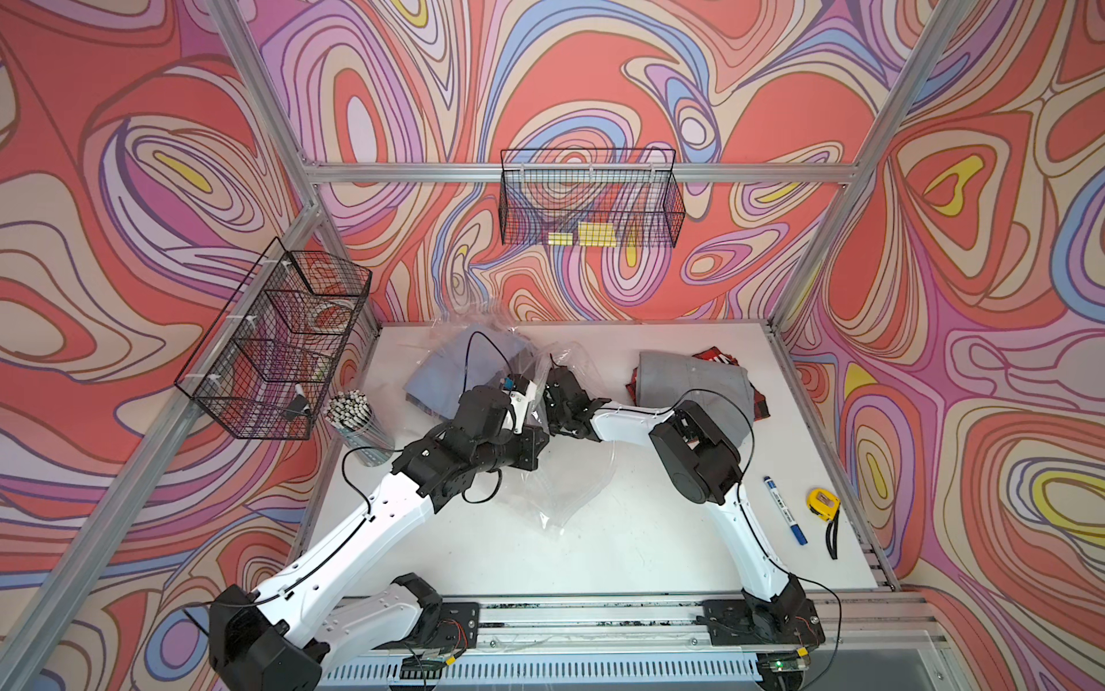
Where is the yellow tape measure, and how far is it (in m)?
(820, 502), 0.869 m
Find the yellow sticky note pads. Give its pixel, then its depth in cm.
(589, 236), 84.7 cm
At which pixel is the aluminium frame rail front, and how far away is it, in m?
(872, 623), 0.769 m
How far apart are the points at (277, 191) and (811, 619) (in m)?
1.297
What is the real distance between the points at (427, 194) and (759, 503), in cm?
100.6
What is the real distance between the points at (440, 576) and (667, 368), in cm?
68.6
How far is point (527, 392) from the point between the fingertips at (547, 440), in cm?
11.5
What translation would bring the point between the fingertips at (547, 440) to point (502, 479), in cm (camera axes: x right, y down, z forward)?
-6.9, 4.5, -9.0
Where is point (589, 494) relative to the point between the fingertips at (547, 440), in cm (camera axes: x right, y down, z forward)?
8.0, 12.0, 7.6
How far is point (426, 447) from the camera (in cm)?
53.4
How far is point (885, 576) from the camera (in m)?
0.822
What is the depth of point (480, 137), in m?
0.887
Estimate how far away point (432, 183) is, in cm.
95.8
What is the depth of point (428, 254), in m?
1.097
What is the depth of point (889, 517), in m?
0.854
